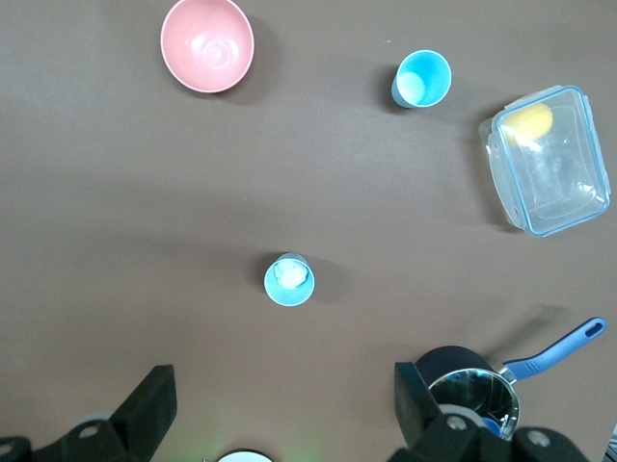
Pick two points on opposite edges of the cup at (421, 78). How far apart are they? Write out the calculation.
Physical size ≈ 8.1 cm
Edges: (421, 50), (421, 107)
Size in pixels = 107 - 50 = 57 px
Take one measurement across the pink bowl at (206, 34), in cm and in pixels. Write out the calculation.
Physical size ≈ 13.2 cm
Edges: (161, 46), (254, 46)
Size in pixels = 254 - 161 = 93 px
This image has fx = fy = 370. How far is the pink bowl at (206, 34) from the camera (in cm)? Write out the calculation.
Depth = focal length × physical size / size in pixels = 370 × 13.2 / 93 = 52.5 cm
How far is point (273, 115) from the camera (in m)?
0.599
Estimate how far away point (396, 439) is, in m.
0.723
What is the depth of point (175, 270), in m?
0.651
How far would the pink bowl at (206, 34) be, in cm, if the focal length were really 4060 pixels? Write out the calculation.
Depth = focal length × physical size / size in pixels = 4060 × 13.2 / 93 = 576.3 cm
